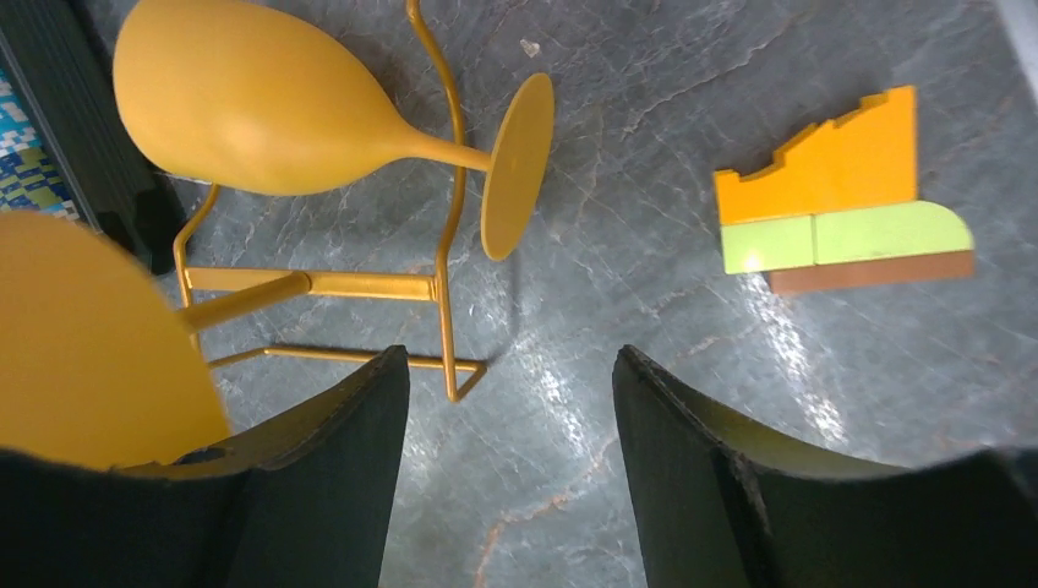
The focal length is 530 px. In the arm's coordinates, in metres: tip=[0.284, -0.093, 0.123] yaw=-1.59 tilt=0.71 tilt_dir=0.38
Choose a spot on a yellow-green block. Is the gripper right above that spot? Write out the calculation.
Yellow-green block: at (765, 245)
Going straight down, the gripper lands at: (587, 275)
Gap right in the picture ≈ 0.073 m
Gap up in the picture ≈ 0.022 m
Picture right, in the arm's axes = (cos(yaw), sin(yaw)) = (cos(-1.59), sin(-1.59)) = (-0.019, -1.000)
Picture up, in the arm's axes = (-sin(yaw), cos(yaw)) = (1.000, -0.019)
Move = gap right × picture right + gap up × picture up = 0.073 × (-0.019, -1.000) + 0.022 × (1.000, -0.019) = (0.021, -0.073) m
New position = tip + move = (0.284, -0.093) + (0.021, -0.073) = (0.305, -0.166) m
Distance to move = √(0.021² + (-0.073)²) = 0.076 m
Lined up (within 0.02 m)? 0.076 ≥ 0.02, so no
